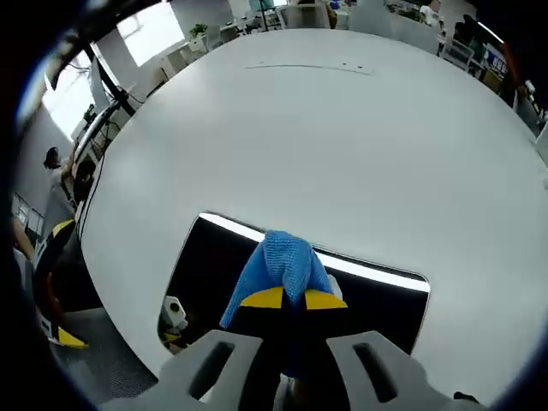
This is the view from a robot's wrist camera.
more distant of the white table at x=325, y=137 / the blue cloth at x=280, y=261 = the white table
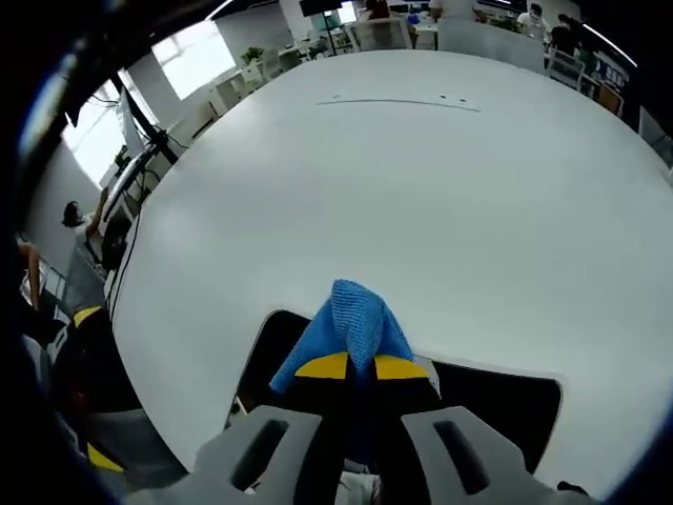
more distant of the spot at x=285, y=176 / the blue cleaning cloth at x=347, y=321 = the spot at x=285, y=176
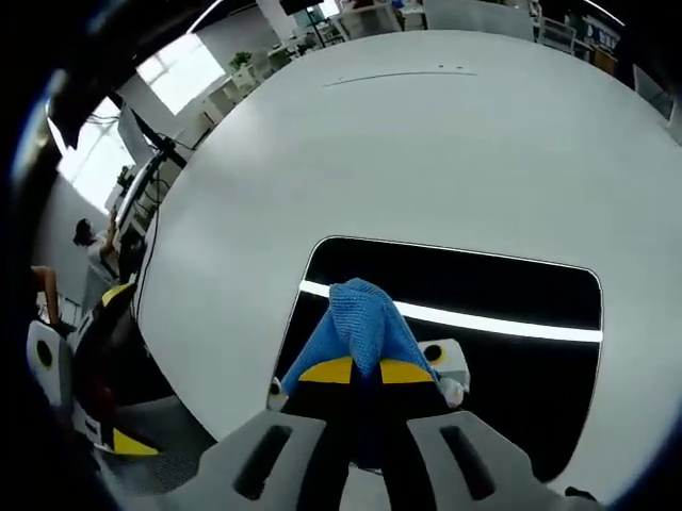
more distant of the blue cleaning cloth at x=360, y=325 / the spot at x=380, y=205 = the spot at x=380, y=205
